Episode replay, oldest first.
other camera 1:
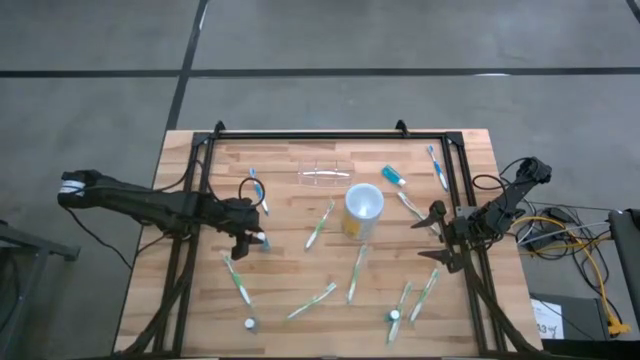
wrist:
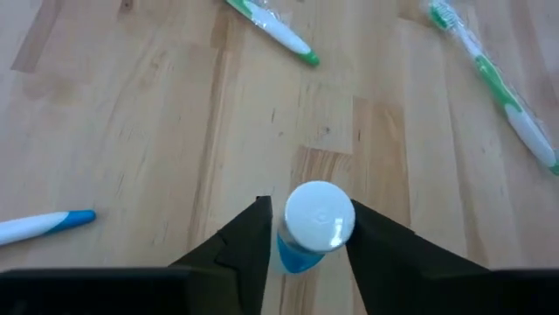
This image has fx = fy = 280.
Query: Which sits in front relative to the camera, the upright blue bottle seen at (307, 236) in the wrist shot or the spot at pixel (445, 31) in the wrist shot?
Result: upright blue bottle seen at (307, 236) in the wrist shot
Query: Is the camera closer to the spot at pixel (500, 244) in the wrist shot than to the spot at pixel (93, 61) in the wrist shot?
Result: No
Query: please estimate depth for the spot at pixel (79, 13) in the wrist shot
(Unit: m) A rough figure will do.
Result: 0.19
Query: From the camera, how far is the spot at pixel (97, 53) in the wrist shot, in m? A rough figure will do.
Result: 0.18
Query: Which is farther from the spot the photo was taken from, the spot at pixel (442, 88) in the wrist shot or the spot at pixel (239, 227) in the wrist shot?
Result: spot at pixel (442, 88) in the wrist shot
